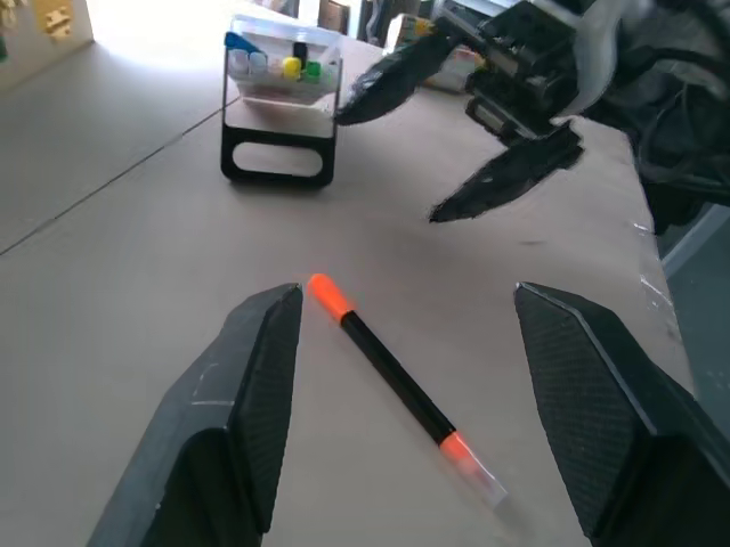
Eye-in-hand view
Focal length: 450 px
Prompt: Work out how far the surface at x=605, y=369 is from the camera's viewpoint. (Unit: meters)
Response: about 0.067 m

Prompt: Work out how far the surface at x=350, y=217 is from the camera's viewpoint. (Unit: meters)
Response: about 0.315 m

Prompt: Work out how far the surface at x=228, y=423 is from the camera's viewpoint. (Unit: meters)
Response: about 0.060 m

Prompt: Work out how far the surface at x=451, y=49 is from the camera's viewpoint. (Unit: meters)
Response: about 0.253 m

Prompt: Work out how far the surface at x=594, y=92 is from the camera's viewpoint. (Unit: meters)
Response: about 0.213 m

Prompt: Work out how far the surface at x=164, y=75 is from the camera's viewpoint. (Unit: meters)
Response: about 0.399 m

